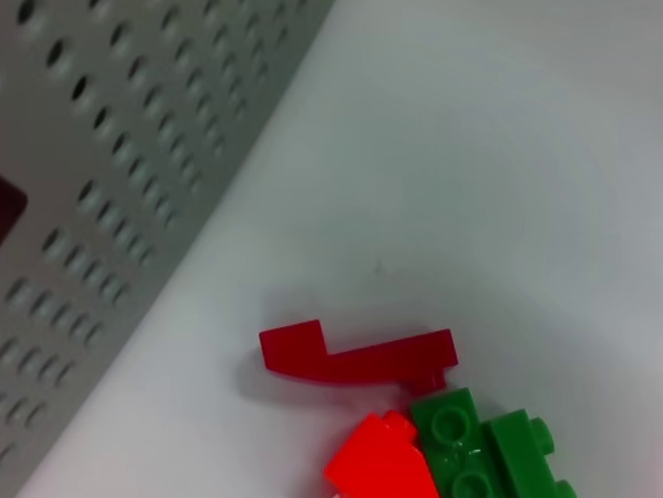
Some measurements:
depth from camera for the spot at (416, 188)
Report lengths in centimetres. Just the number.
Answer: 22.0
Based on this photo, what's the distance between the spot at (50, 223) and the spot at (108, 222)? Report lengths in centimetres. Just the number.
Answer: 2.1
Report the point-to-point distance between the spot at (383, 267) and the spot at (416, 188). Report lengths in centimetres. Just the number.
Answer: 2.4
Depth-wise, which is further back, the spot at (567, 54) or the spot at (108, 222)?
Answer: spot at (567, 54)
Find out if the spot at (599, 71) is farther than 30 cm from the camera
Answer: No.
